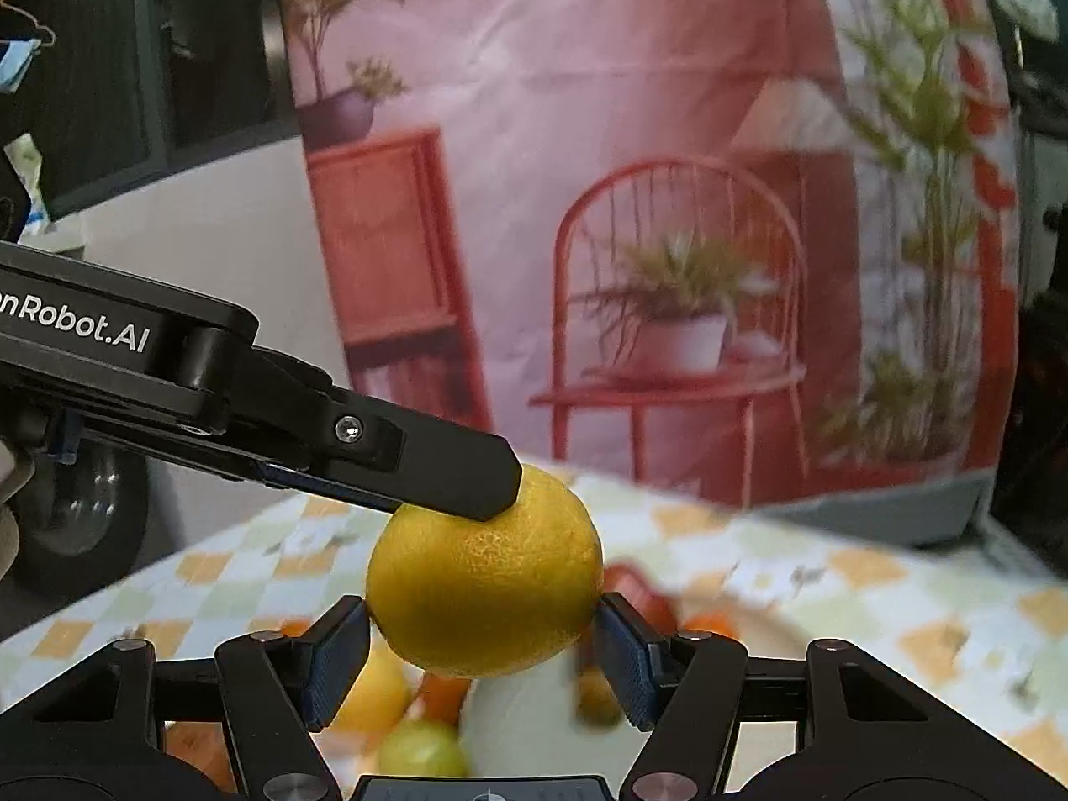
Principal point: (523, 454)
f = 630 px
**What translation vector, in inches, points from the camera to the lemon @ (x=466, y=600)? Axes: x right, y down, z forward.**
(-0.1, 1.1, 5.0)

